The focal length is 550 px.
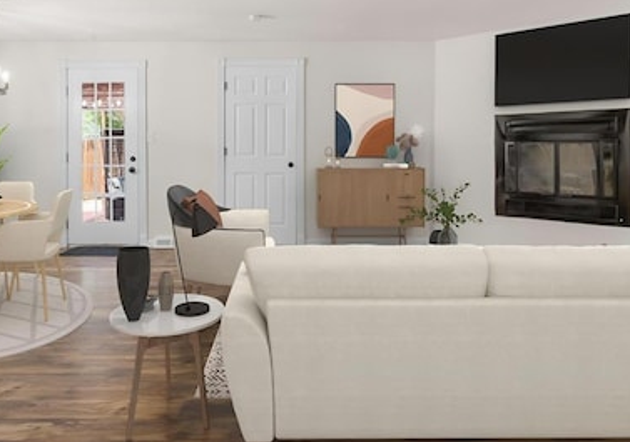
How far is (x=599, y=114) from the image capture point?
5.18 m

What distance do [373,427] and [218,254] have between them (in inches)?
82.5

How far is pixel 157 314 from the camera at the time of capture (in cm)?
238

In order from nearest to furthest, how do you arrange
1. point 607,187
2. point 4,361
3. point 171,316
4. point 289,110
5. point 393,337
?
1. point 393,337
2. point 171,316
3. point 4,361
4. point 607,187
5. point 289,110

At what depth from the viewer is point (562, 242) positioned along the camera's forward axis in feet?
18.2

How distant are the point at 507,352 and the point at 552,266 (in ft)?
1.12

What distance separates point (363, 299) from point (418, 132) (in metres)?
4.60

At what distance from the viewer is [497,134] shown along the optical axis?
231 inches

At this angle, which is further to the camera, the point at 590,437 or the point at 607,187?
the point at 607,187

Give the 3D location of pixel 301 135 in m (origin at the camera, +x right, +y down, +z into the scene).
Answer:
(-0.16, -1.00, 6.27)

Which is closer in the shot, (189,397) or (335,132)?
(189,397)

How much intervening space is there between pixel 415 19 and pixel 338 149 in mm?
1721

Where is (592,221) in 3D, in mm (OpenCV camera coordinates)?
(2629, -18, 5370)

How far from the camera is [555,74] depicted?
534 centimetres

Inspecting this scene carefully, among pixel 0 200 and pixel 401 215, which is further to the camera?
pixel 401 215

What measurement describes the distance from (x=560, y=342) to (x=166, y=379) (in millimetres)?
1860

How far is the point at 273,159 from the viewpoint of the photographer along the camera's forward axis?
6322 mm

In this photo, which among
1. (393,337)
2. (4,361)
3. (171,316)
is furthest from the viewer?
(4,361)

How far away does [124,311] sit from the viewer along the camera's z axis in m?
2.28

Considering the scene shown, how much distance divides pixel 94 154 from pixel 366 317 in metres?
5.24

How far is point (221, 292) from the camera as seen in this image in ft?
14.3

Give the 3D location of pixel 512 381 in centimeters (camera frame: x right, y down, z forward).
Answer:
(69, 55, 201)

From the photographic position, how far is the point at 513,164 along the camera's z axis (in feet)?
19.1
